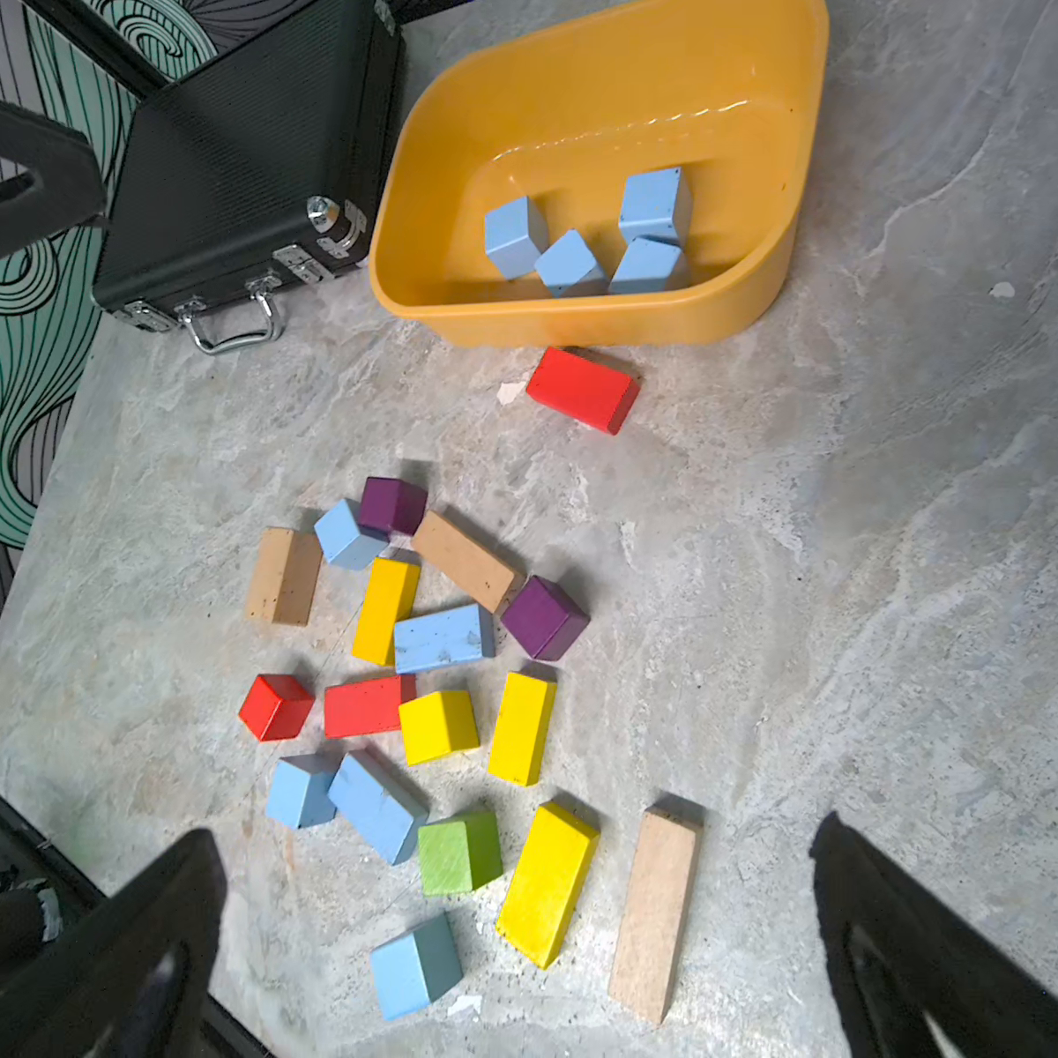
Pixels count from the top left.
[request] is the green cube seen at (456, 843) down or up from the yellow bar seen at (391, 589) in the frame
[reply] down
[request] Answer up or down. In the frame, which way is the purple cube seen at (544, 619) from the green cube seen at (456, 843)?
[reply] up
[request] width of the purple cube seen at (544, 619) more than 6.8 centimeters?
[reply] No
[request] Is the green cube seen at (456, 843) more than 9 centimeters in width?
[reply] No
